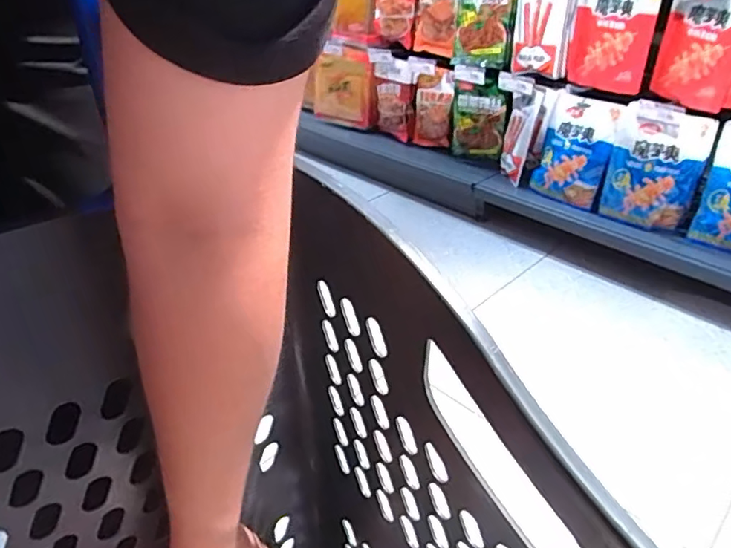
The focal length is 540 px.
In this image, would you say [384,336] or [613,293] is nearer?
[384,336]

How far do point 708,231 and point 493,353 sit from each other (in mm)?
1186

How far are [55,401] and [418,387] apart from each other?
8.76 inches

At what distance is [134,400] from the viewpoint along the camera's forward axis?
367 mm

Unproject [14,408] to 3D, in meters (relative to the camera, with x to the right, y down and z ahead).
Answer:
(-0.205, 0.079, 0.331)

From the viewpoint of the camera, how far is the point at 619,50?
4.011 feet

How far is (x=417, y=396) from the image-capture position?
1.128 ft

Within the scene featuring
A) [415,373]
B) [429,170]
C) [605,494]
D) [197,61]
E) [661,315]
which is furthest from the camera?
[429,170]

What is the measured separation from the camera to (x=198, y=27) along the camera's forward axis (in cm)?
18.9

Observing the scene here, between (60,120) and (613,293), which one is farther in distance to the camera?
(613,293)

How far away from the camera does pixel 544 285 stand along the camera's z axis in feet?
4.582

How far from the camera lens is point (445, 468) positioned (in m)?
0.345

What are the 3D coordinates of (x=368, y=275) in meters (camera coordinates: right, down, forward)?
(0.002, 0.001, 0.346)

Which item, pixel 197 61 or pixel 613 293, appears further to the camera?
pixel 613 293

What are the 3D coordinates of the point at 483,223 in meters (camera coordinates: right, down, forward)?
(0.345, -0.145, 1.547)

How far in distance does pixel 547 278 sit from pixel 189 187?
127.6 cm

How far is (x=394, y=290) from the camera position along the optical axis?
328 mm

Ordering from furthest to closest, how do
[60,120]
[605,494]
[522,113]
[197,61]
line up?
[522,113] > [60,120] > [605,494] > [197,61]

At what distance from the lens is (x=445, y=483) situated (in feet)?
1.145

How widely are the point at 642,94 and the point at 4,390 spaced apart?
4.404 ft

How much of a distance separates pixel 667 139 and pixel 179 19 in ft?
4.080

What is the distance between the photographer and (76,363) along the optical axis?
0.342 meters

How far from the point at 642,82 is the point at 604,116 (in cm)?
11.0
